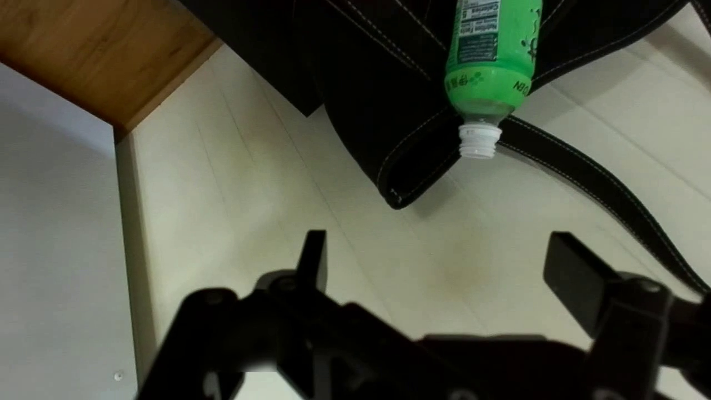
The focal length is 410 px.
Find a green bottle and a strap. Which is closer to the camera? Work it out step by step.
Green bottle: at (495, 39), depth ≈ 28.9 cm
Strap: at (584, 171), depth ≈ 43.6 cm
Compare the depths: 28.9 < 43.6
Answer: green bottle
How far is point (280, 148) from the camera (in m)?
0.722
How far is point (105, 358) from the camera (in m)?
0.571
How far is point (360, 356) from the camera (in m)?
0.082
